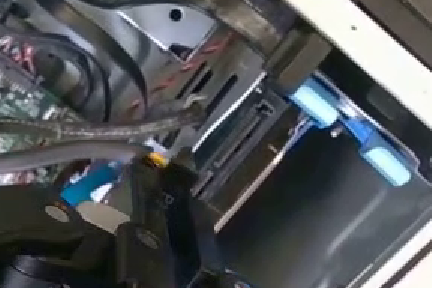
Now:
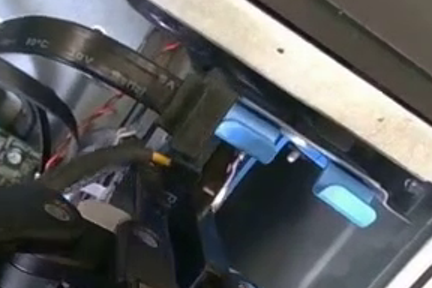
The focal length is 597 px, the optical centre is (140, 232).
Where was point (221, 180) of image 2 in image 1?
[283, 141]
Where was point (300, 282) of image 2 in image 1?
[332, 242]
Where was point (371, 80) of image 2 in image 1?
[421, 59]
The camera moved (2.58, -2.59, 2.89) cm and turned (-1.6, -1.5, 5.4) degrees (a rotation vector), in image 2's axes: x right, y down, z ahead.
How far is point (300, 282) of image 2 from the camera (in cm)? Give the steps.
Same point in image 1: (332, 242)
Lens distortion: small
Without the rotation = (332, 242) rotated by (1.6, 1.5, -5.4) degrees = (349, 206)
Parallax in y = 206 - 282 = -76 px
Pixels from centre = 206 - 232 = -26 px
Depth = (focal length * move down - pixels from centre * move ahead) / parallax = (597 * (-2.59) - (-26) * 2.89) / (-76) = (-1546.23 - (-75.14)) / (-76) = -1471.09 / (-76) = 19.4 cm
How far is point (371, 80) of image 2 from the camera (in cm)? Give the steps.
Same point in image 1: (421, 59)
Lens distortion: small
Without the rotation = (421, 59) rotated by (1.6, 1.5, -5.4) degrees = (424, 11)
Parallax in y = 11 - 80 = -69 px
Pixels from centre = 11 - 232 = -221 px
Depth = (focal length * move down - pixels from centre * move ahead) / parallax = (597 * (-2.59) - (-221) * 2.89) / (-69) = (-1546.23 - (-638.69)) / (-69) = -907.54 / (-69) = 13.2 cm
